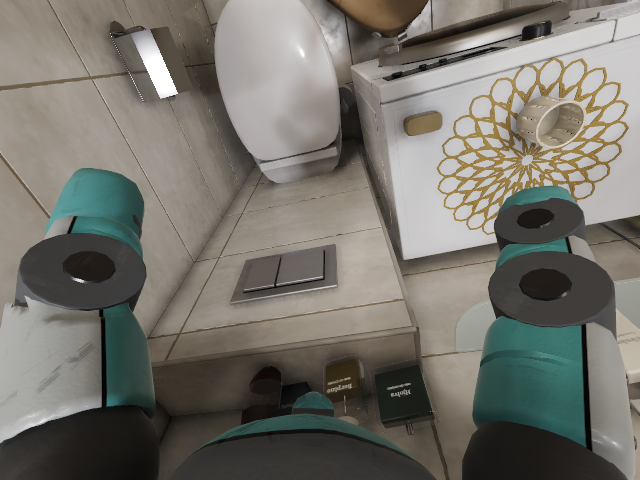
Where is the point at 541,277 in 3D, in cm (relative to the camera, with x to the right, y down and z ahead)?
(5.1, 0.9, 6.9)

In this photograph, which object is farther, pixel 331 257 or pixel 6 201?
pixel 331 257

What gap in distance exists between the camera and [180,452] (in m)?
0.55

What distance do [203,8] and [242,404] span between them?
139.9cm

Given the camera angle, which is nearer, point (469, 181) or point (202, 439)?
point (202, 439)

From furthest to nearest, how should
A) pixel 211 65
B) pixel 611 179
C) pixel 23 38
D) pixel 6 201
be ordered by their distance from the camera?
pixel 211 65
pixel 611 179
pixel 23 38
pixel 6 201

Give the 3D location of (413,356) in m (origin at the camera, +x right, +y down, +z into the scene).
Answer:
(0.153, 0.191, 0.496)

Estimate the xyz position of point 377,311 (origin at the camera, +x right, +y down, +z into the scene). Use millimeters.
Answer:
(97, 120, 509)

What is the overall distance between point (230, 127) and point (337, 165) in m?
0.47

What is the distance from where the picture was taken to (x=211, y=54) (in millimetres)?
1180

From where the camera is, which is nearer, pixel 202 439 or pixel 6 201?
pixel 6 201

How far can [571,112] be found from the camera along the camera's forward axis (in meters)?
0.56

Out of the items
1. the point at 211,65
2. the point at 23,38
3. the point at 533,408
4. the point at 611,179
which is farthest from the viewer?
the point at 211,65

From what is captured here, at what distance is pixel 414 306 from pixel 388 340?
25.9 centimetres

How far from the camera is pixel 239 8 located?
2.747 feet

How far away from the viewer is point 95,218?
0.08m

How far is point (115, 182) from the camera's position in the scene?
0.09 m

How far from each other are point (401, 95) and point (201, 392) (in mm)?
678

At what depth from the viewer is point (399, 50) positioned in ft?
2.57

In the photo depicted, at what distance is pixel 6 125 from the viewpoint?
1.347 feet

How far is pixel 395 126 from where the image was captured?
2.018ft

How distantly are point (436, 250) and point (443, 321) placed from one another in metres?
0.19

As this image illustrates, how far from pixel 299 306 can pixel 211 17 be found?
4.171ft
